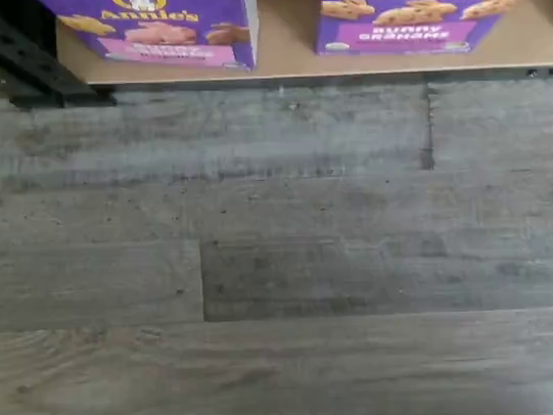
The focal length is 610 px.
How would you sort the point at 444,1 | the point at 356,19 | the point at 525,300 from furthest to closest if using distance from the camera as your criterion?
the point at 525,300, the point at 356,19, the point at 444,1

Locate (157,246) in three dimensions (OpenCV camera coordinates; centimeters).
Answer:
(-12.2, 4.0, 62.8)

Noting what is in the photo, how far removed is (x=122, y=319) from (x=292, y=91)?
29.2cm

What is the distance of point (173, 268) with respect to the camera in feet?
2.06

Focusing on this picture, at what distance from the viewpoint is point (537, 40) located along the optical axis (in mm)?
564

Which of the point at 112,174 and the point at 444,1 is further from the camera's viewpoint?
the point at 112,174

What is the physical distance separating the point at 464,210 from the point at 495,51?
15.3 centimetres

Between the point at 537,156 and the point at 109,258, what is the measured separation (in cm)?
44.2

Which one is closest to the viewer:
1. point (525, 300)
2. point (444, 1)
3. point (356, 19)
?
point (444, 1)

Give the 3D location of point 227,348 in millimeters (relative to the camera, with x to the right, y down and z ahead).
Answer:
(-50, 142, 619)

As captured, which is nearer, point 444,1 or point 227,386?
point 444,1

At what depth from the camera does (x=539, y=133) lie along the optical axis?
2.053ft

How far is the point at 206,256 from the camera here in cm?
62.6

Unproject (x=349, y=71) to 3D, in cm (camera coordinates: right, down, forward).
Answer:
(6.6, -12.5, 57.0)

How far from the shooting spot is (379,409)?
23.93 inches

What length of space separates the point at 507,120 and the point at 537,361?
0.24m

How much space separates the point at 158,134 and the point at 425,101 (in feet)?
0.90

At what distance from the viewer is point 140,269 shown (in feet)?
2.06

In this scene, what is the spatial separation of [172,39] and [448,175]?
310 mm

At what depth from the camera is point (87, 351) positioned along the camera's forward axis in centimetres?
62.4

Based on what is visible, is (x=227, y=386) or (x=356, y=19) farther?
(x=227, y=386)

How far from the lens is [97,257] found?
63.0 centimetres

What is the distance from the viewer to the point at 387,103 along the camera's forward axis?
0.63 m
